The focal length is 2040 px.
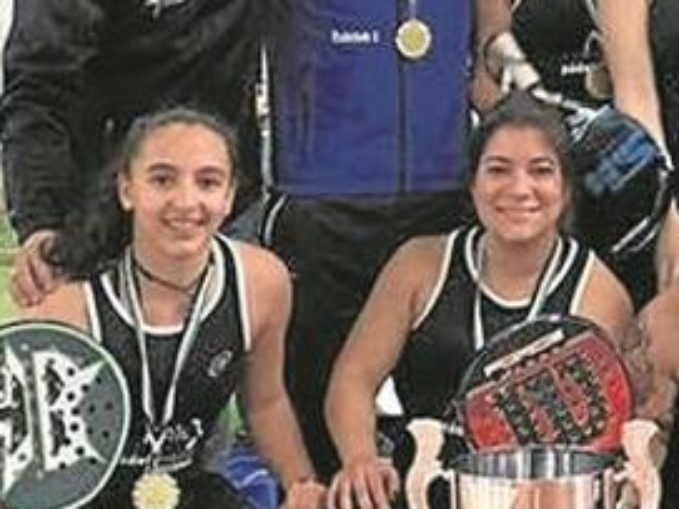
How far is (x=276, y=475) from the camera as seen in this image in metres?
3.01

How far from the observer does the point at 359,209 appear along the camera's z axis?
3144mm

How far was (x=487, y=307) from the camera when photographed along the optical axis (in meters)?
2.87

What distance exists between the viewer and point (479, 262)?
9.54 ft

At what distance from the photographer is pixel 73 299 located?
2.88 m

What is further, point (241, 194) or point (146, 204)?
point (241, 194)

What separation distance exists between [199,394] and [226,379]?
45mm

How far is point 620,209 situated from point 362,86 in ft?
1.48

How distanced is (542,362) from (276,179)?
77 centimetres

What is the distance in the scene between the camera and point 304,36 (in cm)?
316

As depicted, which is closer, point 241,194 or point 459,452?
point 459,452

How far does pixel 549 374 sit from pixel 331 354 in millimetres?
676

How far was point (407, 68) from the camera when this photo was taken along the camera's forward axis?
3.13 meters

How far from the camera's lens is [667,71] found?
300 cm

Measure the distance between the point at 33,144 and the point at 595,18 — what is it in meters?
0.86

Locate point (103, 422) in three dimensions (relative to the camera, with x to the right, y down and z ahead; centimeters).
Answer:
(-30, 22, 268)

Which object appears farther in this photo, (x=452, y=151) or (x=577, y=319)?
(x=452, y=151)

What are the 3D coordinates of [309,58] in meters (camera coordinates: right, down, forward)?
(-0.04, -0.30, 3.16)

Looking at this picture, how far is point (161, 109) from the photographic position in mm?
3171

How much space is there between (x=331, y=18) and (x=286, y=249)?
362 mm

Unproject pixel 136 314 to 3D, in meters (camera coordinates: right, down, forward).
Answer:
(-0.28, 0.08, 2.87)
